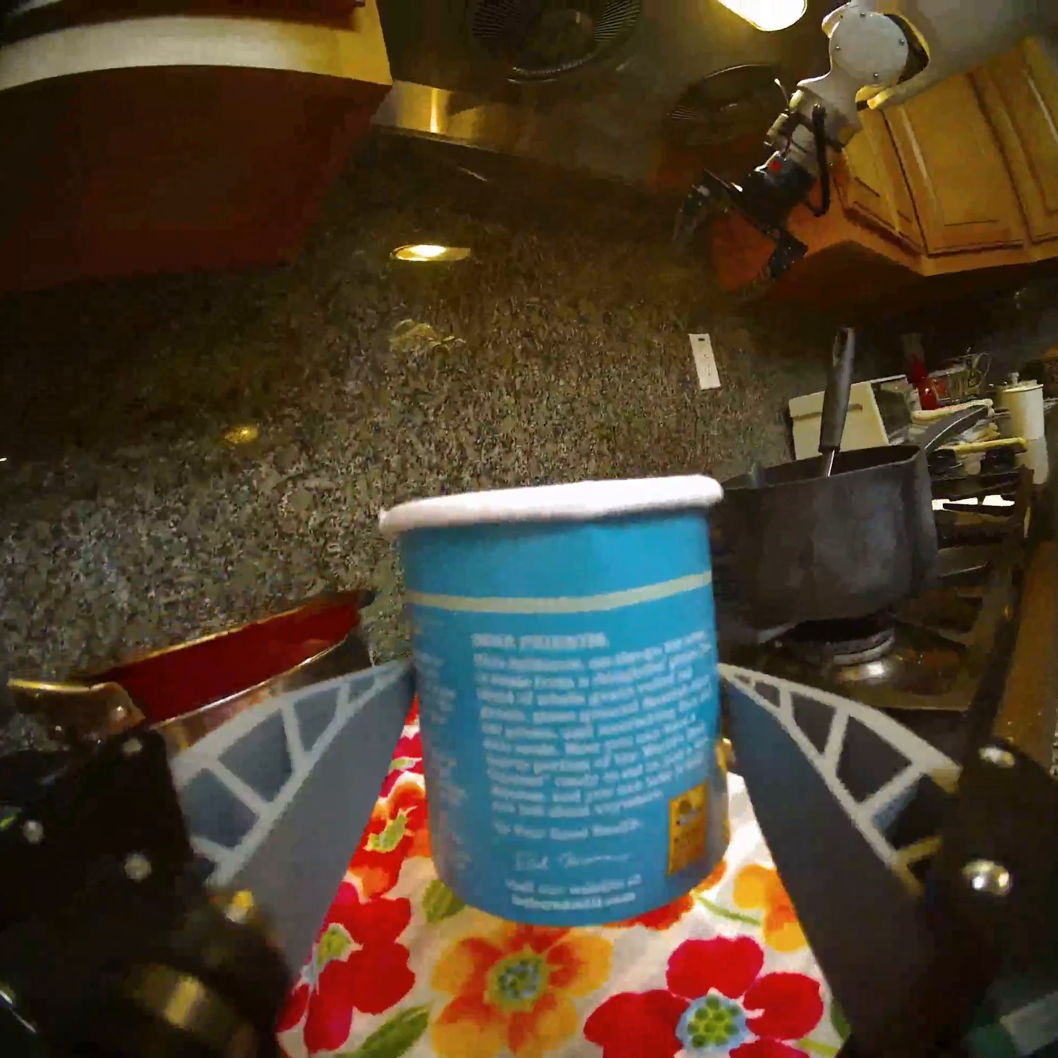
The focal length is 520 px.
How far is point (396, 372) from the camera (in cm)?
60.0
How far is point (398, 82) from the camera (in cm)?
52.7
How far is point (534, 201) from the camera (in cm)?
75.6
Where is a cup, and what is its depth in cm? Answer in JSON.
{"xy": [563, 776], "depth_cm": 9.0}
